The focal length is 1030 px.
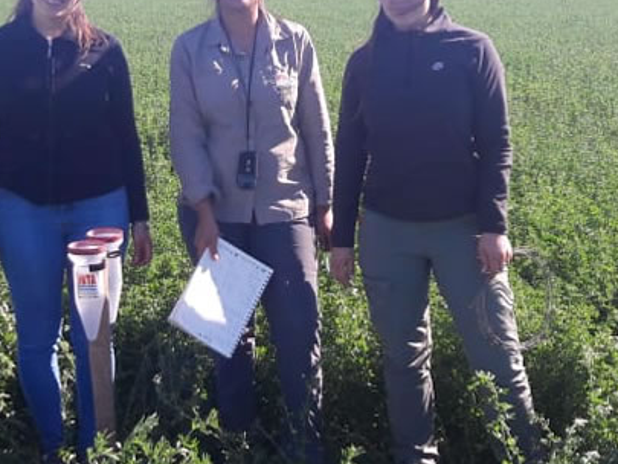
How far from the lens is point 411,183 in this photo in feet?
13.0

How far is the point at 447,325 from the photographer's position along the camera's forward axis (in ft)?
16.8

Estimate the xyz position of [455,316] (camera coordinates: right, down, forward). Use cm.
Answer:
(58, 34, 417)

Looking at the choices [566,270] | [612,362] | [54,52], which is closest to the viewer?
[54,52]

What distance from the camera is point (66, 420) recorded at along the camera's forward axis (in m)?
4.48

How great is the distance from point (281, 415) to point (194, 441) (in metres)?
1.21

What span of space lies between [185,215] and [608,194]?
4.86 meters

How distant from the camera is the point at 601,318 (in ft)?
19.4

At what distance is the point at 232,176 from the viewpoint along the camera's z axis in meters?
4.03

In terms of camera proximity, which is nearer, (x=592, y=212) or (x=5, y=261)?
(x=5, y=261)

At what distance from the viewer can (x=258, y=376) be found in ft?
16.6

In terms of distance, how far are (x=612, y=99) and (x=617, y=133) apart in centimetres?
225

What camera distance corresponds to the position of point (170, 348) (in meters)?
4.81

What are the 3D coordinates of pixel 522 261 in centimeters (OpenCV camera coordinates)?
(140, 19, 689)

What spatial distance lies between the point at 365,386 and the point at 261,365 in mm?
518

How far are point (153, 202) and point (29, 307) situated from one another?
12.6 ft

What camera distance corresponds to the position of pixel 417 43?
3.89 metres

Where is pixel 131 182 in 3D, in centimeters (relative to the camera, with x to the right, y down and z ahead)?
(-73, -20, 418)

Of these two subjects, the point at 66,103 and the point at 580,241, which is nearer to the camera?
the point at 66,103

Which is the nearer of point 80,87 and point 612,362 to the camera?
point 80,87

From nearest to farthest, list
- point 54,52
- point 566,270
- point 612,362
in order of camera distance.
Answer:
point 54,52, point 612,362, point 566,270

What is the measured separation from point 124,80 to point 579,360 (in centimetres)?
238

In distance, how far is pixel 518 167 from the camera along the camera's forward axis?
944 cm
